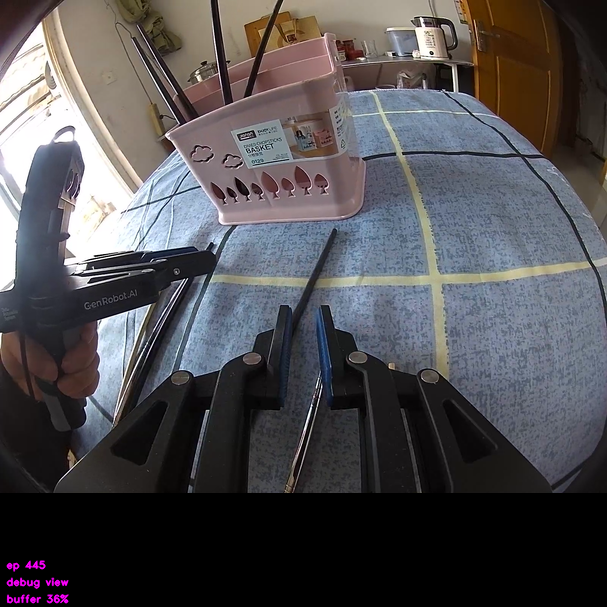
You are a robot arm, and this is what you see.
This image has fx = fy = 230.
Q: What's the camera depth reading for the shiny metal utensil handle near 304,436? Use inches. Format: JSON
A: {"estimate_in": 3.7}
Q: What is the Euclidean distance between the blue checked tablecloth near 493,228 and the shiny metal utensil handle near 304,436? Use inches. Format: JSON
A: {"estimate_in": 7.2}
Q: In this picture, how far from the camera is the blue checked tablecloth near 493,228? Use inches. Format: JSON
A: {"estimate_in": 5.1}
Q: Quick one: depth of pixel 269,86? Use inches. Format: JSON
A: {"estimate_in": 5.8}
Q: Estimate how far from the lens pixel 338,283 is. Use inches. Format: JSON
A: {"estimate_in": 5.8}
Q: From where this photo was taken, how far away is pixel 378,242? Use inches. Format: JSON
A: {"estimate_in": 6.1}
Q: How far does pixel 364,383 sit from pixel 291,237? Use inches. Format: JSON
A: {"estimate_in": 5.2}
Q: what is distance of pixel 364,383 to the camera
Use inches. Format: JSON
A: {"estimate_in": 2.6}
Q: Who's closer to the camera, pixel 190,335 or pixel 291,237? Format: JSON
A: {"estimate": "pixel 190,335"}
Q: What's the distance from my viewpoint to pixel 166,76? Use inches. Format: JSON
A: {"estimate_in": 5.6}
